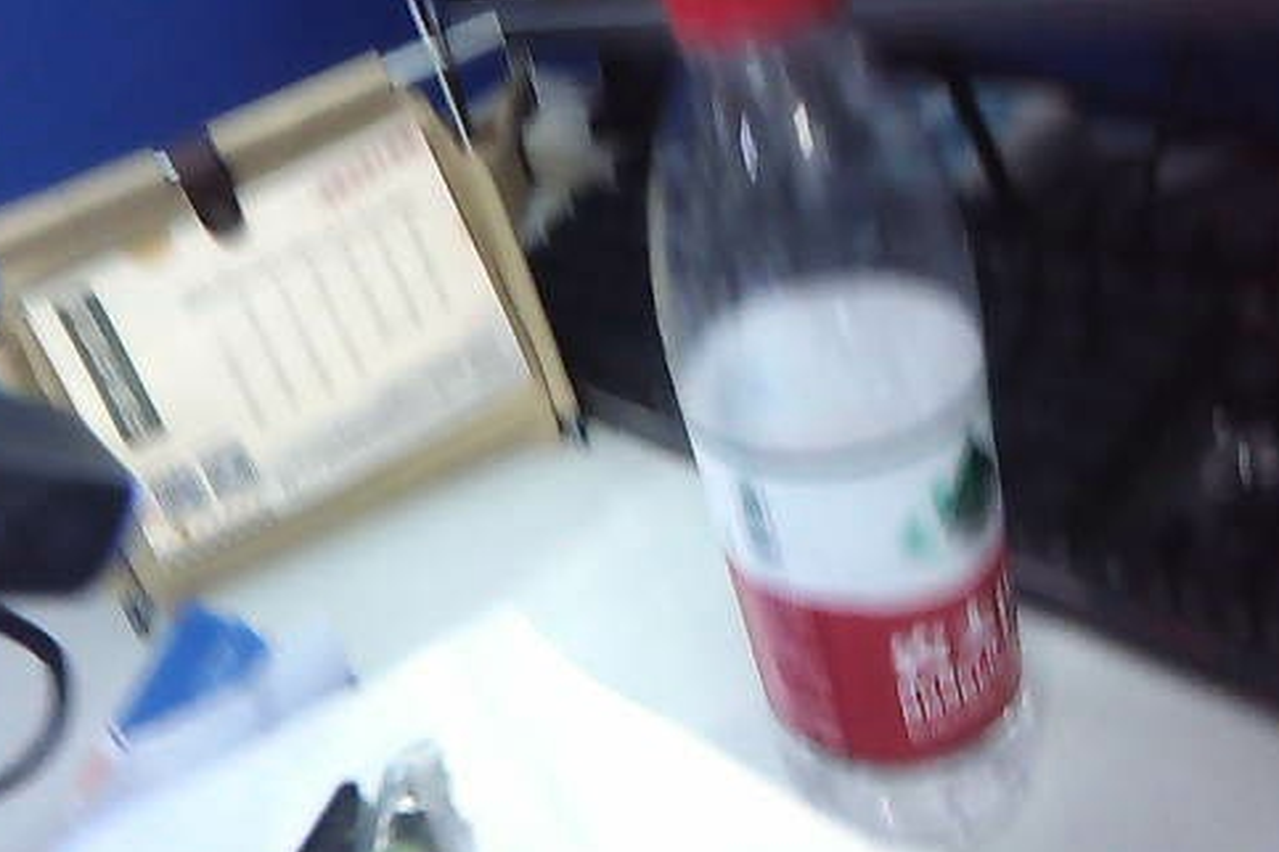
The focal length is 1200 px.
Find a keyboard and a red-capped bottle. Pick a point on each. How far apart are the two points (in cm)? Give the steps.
Keyboard: at (1150, 334), depth ~ 34.9 cm
Red-capped bottle: at (816, 295), depth ~ 22.1 cm
Difference across the image ~ 13.1 cm
Depth difference = 34.9 - 22.1 = 12.8 cm
Distance = sqrt(difference across the image**2 + depth difference**2) = sqrt(13.1**2 + 12.8**2) = 18.3 cm
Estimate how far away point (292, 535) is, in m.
0.470
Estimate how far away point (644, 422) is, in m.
0.447
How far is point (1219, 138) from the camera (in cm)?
45.9
